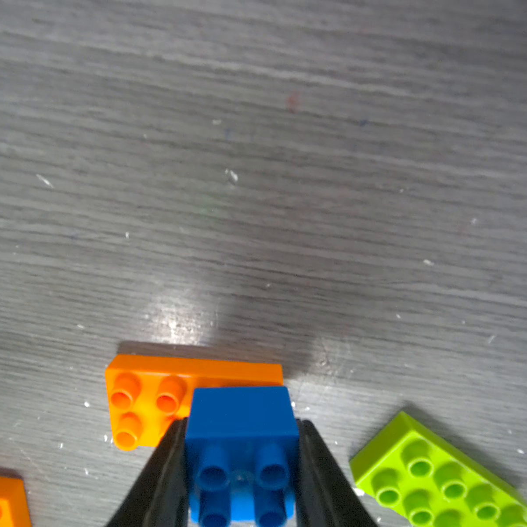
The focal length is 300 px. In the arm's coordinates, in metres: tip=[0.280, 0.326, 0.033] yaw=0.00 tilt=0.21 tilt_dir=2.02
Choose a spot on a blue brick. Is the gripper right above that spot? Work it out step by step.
Blue brick: at (241, 442)
Spot straight below the gripper: (253, 433)
Gap right in the image ≈ -0.002 m
Gap up in the image ≈ 0.007 m, after correcting for the viewing angle (in raw pixels, the point is below the landing spot)
Image right, in the arm's axes = (cos(yaw), sin(yaw)) = (cos(0.00), sin(0.00)) = (1.000, 0.000)
Image up, in the arm's axes = (-sin(yaw), cos(yaw)) = (0.000, 1.000)
Move = gap right × image right + gap up × image up = -0.002 × (1.000, 0.000) + 0.007 × (0.000, 1.000) = (-0.002, 0.007) m
New position = tip + move = (0.280, 0.326) + (-0.002, 0.007) = (0.278, 0.333) m
Length of the move = √((-0.002)² + 0.007²) = 0.007 m
Lined up (within 0.02 m)? 0.007 < 0.02, so yes
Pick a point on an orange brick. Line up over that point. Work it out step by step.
Orange brick: at (150, 385)
Spot straight below the gripper: (253, 433)
Gap right in the image ≈ -0.037 m
Gap up in the image ≈ 0.007 m
Image right, in the arm's axes = (cos(yaw), sin(yaw)) = (cos(0.00), sin(0.00)) = (1.000, 0.000)
Image up, in the arm's axes = (-sin(yaw), cos(yaw)) = (0.000, 1.000)
Move = gap right × image right + gap up × image up = -0.037 × (1.000, 0.000) + 0.007 × (0.000, 1.000) = (-0.037, 0.007) m
New position = tip + move = (0.280, 0.326) + (-0.037, 0.007) = (0.243, 0.333) m
Length of the move = √((-0.037)² + 0.007²) = 0.038 m
Lined up to begin with (within 0.02 m)? 0.038 ≥ 0.02, so no
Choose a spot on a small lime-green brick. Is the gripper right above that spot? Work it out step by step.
Small lime-green brick: at (413, 473)
Spot straight below the gripper: (253, 433)
Gap right in the image ≈ 0.056 m
Gap up in the image ≈ -0.019 m
Image right, in the arm's axes = (cos(yaw), sin(yaw)) = (cos(0.00), sin(0.00)) = (1.000, 0.000)
Image up, in the arm's axes = (-sin(yaw), cos(yaw)) = (0.000, 1.000)
Move = gap right × image right + gap up × image up = 0.056 × (1.000, 0.000) + (-0.019) × (0.000, 1.000) = (0.056, -0.019) m
New position = tip + move = (0.280, 0.326) + (0.056, -0.019) = (0.336, 0.307) m
Length of the move = √(0.056² + (-0.019)²) = 0.059 m
Lined up (within 0.02 m)? 0.059 ≥ 0.02, so no
